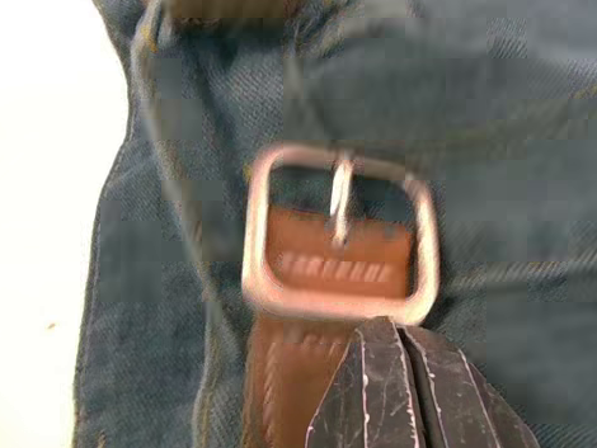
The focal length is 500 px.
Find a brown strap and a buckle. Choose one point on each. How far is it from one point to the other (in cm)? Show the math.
Brown strap: pixel (295, 354), depth ≈ 9.7 cm
Buckle: pixel (278, 300), depth ≈ 10.1 cm
Difference across the image ≈ 1.1 cm
Depth difference = 10.1 - 9.7 = 0.4 cm
Straight-line distance = √(difference across the image² + depth difference²) = √(1.1² + 0.4²) = 1.2 cm
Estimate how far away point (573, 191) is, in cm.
12.3
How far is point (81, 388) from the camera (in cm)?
11.2
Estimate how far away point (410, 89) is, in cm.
13.6
